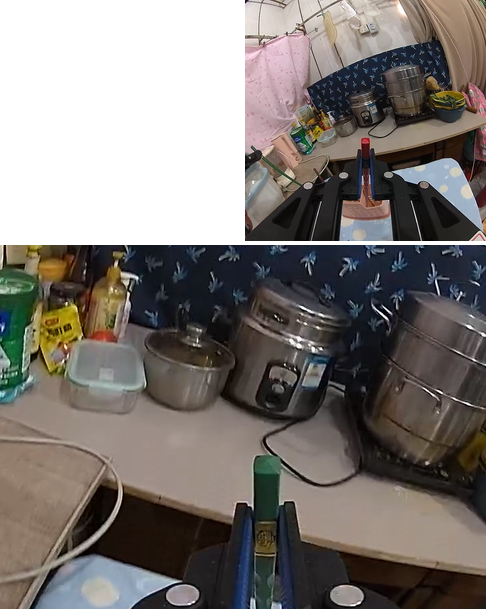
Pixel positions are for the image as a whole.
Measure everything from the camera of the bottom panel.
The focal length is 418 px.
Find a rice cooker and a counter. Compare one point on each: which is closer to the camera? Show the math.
Rice cooker: pixel (288, 359), depth: about 82.1 cm
Counter: pixel (372, 502), depth: about 74.6 cm
Comparison: 74.6 < 82.1
Closer: counter
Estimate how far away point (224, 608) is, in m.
0.076
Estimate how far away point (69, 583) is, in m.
0.443
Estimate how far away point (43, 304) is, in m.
0.784
